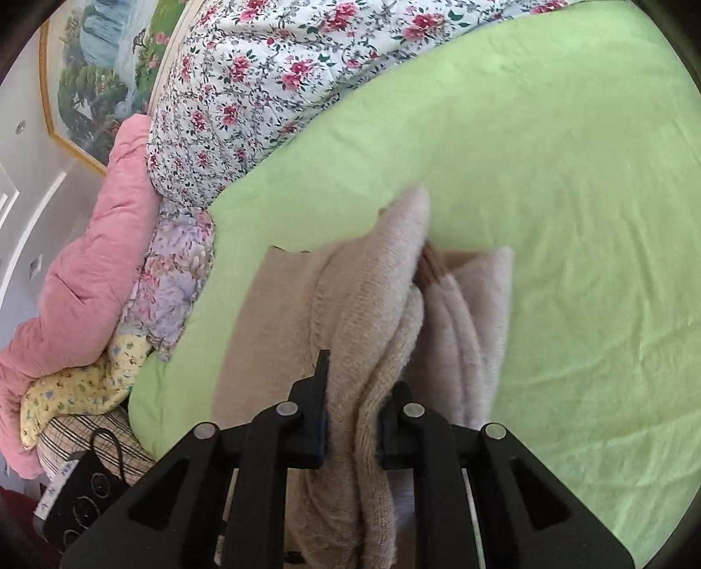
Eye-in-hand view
In this picture, how far from the camera is the surface at 491,290 in centimeters?
In camera coordinates, the surface at 491,290 has a depth of 12.3 centimeters.
How far apart, point to point, are the surface at 215,124 and the surface at 358,104 in centimeters?
The direct distance between the surface at 215,124 and the surface at 358,104 works out to 26.5 centimeters.
Camera-to-surface at 268,443 range in centimeters?
The depth of the surface at 268,443 is 6.4 centimeters.
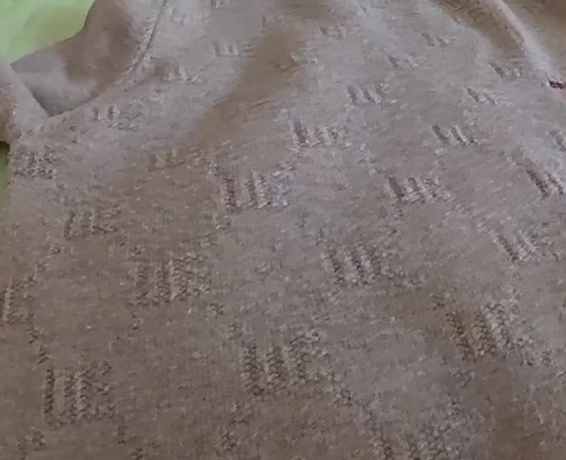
In this picture, how far from the camera is the surface at 504,31 in centimeters?
In camera coordinates, the surface at 504,31 has a depth of 33.0 centimeters.
How far apart, point to point, are the surface at 415,340 and the surface at 156,81 in centimeters?
The direct distance between the surface at 415,340 and the surface at 156,81 works out to 19.7 centimeters.
Camera-to-surface at 180,96 range in centimeters?
The depth of the surface at 180,96 is 26.7 centimeters.
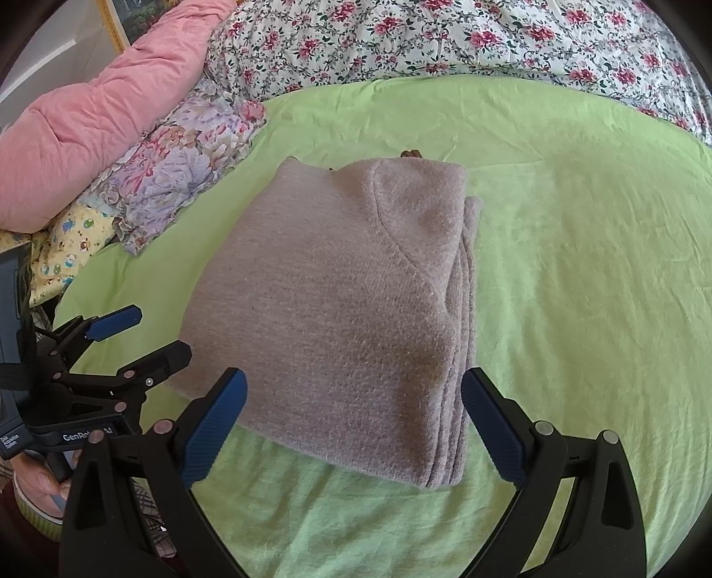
In this picture, how far from the camera is the surface at 339,126 in centimeters?
In camera coordinates, the surface at 339,126 has a depth of 42.3 centimeters.
How far apart, point to point, are the surface at 286,363 and the surface at 413,259 in centimeters?
The direct distance between the surface at 286,363 and the surface at 413,259 works out to 9.6 centimeters.
Camera-to-surface at 580,286 range in centimeters?
The depth of the surface at 580,286 is 16.9 centimeters.
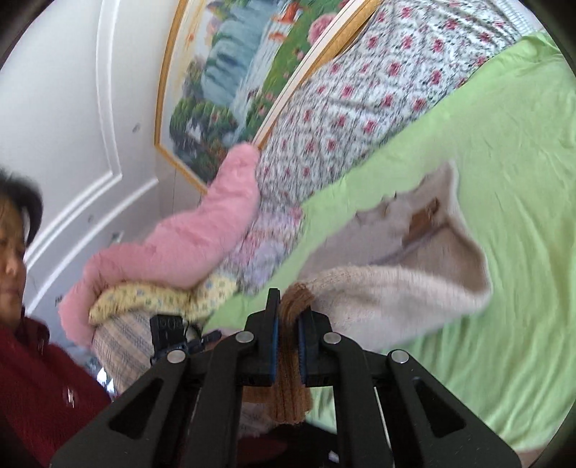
In this picture, how far from the camera is the surface at 127,166 in centimeters?
In camera coordinates, the surface at 127,166 has a depth of 183.4 centimeters.
How far apart, point to point, are the surface at 422,200 and the surface at 459,270 in centimeters?
The direct distance between the surface at 422,200 and the surface at 459,270 works out to 19.9 centimeters.
Camera-to-surface at 422,200 range in centimeters?
The depth of the surface at 422,200 is 33.5 centimeters.
